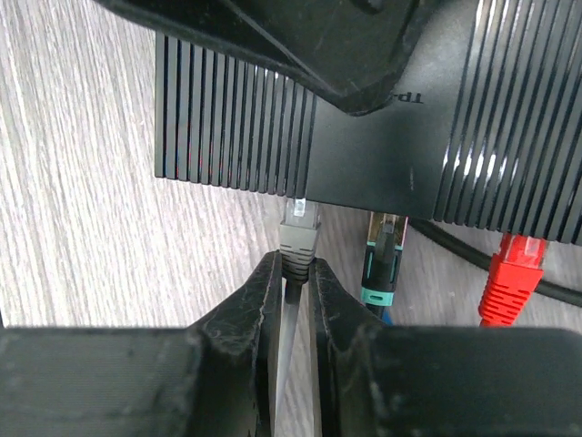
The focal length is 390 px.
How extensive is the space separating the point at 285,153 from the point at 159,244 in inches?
3.49

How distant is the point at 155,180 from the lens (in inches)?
7.03

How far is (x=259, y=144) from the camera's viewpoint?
0.398 feet

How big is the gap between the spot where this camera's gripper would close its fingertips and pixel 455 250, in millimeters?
66

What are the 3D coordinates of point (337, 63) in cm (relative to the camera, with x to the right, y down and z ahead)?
(1.0, -3.4, 8.6)

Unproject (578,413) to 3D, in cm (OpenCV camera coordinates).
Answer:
(2.2, 1.5, 2.9)

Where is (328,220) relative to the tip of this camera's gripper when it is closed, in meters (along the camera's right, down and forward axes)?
(0.015, -0.016, 0.023)

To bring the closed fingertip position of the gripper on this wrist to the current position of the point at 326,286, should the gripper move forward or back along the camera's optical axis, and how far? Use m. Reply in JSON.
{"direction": "back", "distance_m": 0.040}

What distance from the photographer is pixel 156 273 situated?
0.588ft

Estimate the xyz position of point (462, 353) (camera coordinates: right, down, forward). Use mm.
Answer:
(15, 11, 33)

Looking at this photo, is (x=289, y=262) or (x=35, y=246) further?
(x=35, y=246)

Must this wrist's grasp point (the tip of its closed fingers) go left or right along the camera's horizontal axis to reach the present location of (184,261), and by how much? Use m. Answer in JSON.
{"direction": "left", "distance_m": 0.050}

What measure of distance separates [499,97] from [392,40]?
4.2 centimetres

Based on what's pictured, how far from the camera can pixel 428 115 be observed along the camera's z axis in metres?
0.108

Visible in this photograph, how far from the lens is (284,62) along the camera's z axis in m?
0.084

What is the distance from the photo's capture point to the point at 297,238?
13.5 cm

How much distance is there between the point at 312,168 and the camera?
0.117 meters

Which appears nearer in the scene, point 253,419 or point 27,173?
point 253,419

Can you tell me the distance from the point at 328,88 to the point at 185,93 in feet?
0.165

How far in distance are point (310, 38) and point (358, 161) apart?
0.043m

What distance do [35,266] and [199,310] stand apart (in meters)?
0.079

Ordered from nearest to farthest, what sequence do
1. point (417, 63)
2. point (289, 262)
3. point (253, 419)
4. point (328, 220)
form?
point (253, 419) → point (417, 63) → point (289, 262) → point (328, 220)

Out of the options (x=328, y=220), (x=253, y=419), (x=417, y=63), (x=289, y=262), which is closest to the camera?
(x=253, y=419)

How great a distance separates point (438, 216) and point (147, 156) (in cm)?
12.8

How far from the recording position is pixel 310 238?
0.442 ft

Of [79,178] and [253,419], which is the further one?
[79,178]

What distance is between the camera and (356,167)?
11.5 cm
